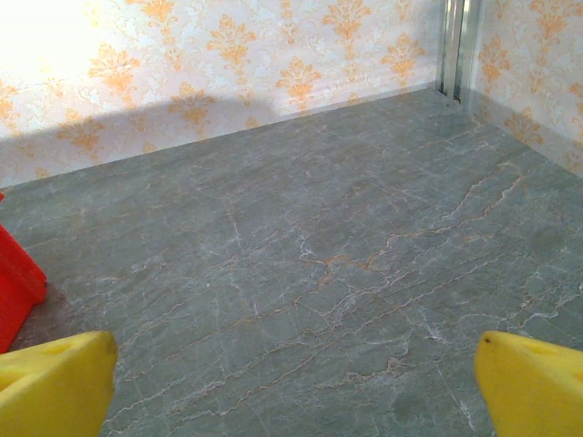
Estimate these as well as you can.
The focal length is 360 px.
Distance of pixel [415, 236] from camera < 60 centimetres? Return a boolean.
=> true
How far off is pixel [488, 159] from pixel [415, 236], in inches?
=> Just about 4.8 inches.
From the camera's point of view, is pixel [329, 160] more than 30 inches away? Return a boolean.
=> false
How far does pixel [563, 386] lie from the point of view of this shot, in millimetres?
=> The camera is 65 millimetres from pixel [563, 386].
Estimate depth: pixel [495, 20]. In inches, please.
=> The camera is 15.8 inches from pixel [495, 20].
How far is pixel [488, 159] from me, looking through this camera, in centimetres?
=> The camera is 31.5 centimetres from pixel [488, 159].
